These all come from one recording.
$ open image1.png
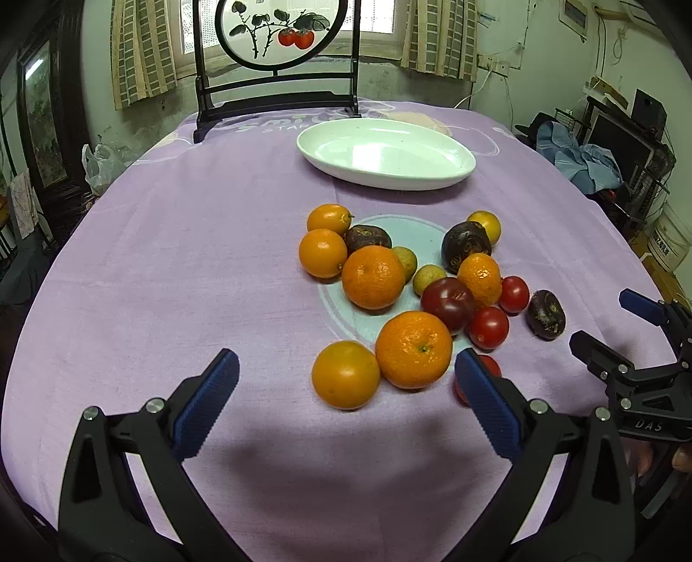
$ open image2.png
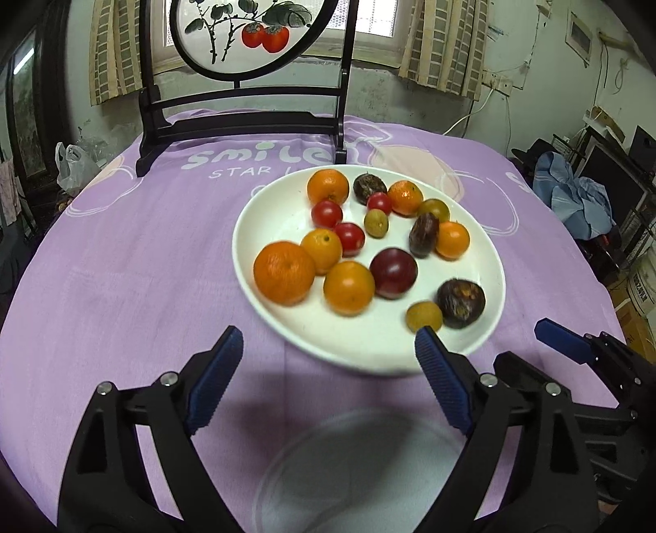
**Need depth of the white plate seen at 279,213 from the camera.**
Its depth is about 24.9 centimetres.

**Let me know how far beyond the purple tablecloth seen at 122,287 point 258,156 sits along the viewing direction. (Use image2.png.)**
The gap is 16.2 centimetres.

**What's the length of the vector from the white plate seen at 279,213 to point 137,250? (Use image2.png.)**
16.0 centimetres

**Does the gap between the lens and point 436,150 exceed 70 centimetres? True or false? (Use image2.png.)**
false

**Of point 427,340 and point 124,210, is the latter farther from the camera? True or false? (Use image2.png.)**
true

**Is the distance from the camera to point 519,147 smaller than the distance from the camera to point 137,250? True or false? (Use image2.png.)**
false

